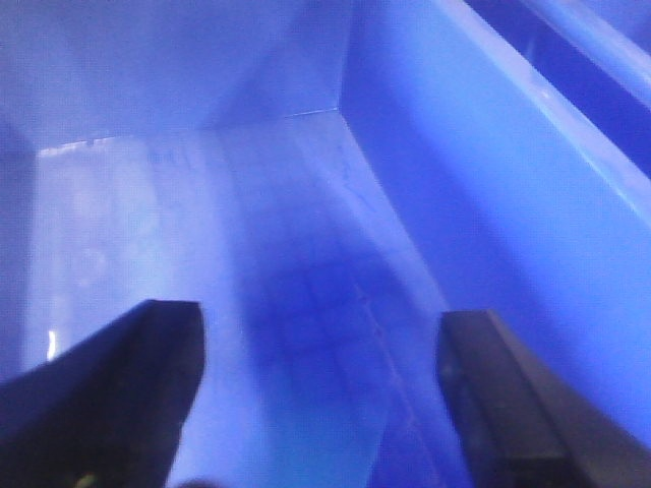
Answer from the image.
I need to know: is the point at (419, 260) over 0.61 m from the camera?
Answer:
No.
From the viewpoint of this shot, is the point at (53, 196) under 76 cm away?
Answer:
Yes.
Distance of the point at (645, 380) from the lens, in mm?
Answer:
Approx. 212 mm.
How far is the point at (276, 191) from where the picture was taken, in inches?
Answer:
Approx. 16.6 in.
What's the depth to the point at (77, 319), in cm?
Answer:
Approx. 33.4 cm.
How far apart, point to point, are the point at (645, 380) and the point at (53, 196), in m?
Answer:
Approx. 0.403 m.
